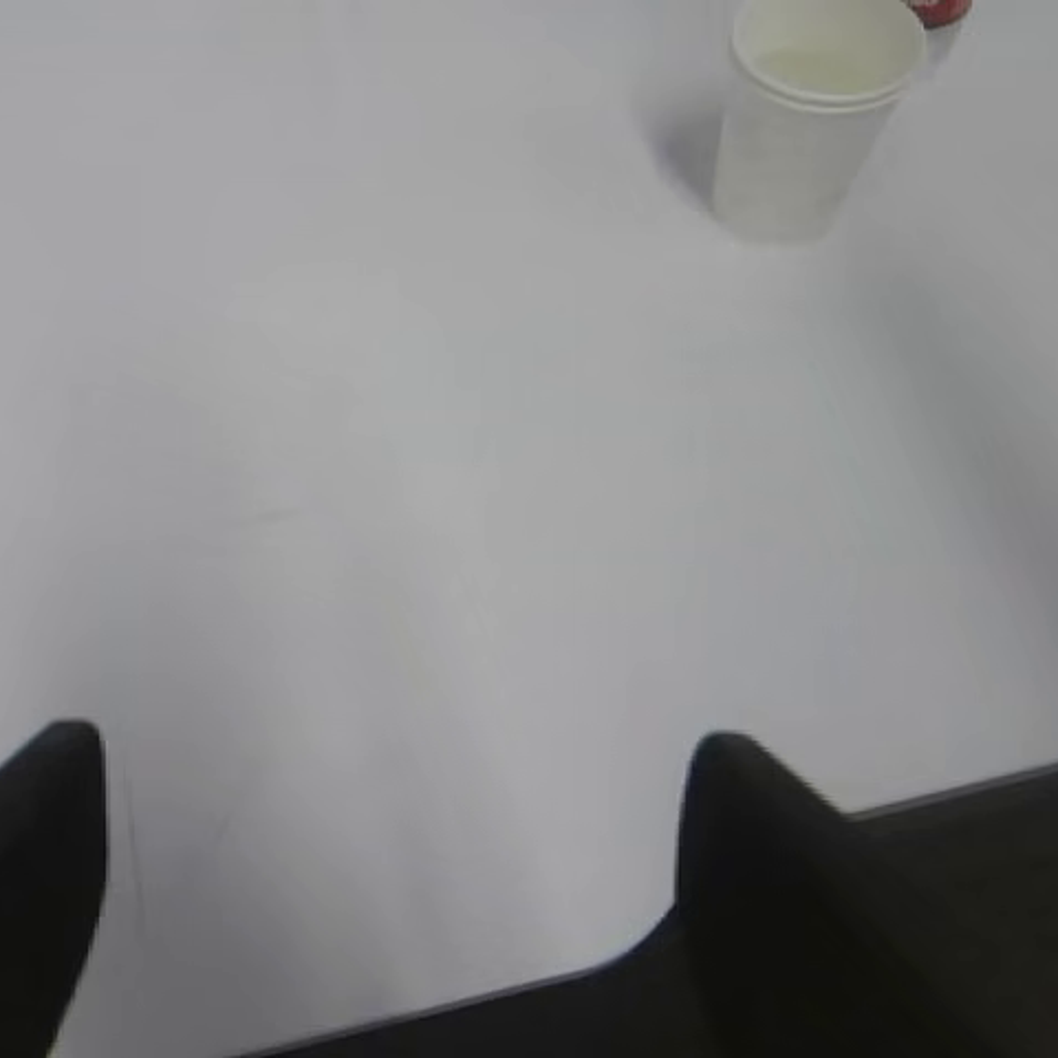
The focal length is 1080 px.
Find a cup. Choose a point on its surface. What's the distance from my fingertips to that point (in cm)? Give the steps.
Where the fingertips would meet: pixel (407, 791), depth ≈ 12.0 cm
Cup: pixel (825, 67), depth ≈ 41.1 cm
Ahead = object depth − fingertip depth = 41.1 − 12.0 = 29.1 cm
Right of the fingertips ≈ 16.2 cm
Down from the fingertips ≈ -19.5 cm
Distance = √(ahead² + right² + down²) = √(29.1² + 16.2² + (-19.5)²) = 38.6 cm
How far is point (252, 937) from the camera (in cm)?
32.2
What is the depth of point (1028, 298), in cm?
42.2
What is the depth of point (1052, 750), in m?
0.331
